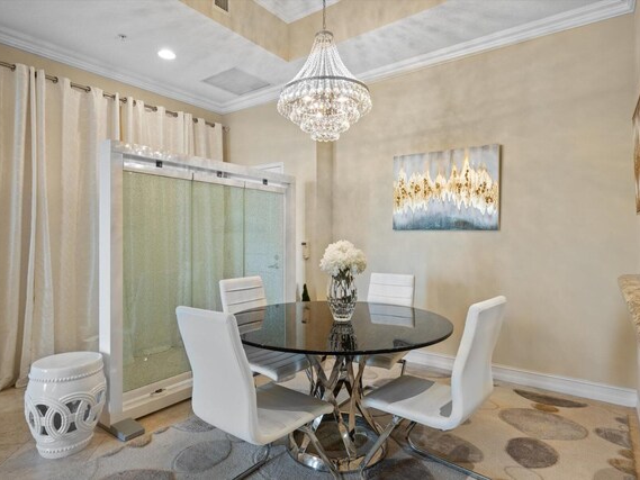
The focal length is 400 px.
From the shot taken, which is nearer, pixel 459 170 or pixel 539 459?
pixel 539 459

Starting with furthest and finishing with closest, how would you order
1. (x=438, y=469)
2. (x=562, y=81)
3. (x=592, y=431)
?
1. (x=562, y=81)
2. (x=592, y=431)
3. (x=438, y=469)

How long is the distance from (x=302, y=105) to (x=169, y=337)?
200cm

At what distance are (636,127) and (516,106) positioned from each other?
102 cm

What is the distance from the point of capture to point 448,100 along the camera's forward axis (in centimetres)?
372

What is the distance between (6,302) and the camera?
3.26 meters

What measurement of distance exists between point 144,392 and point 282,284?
1620 mm

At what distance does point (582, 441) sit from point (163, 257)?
3.02 meters

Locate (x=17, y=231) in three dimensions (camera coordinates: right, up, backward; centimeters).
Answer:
(-247, 7, -328)

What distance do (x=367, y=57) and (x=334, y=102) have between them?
4.79 ft

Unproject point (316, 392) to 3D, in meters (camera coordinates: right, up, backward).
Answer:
(-0.02, -0.96, -2.51)

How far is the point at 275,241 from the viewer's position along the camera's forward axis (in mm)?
4036

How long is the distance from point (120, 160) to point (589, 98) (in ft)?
11.3

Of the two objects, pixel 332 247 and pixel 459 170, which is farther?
pixel 459 170

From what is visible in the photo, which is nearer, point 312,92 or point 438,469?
point 438,469

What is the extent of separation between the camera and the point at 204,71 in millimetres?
4103

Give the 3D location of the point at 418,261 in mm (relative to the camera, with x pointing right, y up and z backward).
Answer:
(963, -208, -3891)

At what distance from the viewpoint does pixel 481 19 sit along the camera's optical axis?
3.16 metres

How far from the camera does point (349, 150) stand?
4390 millimetres

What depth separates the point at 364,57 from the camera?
382 cm

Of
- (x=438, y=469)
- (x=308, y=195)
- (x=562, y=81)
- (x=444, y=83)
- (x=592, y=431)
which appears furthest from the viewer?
(x=308, y=195)

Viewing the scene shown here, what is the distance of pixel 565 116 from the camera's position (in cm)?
315

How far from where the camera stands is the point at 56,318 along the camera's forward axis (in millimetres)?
3533
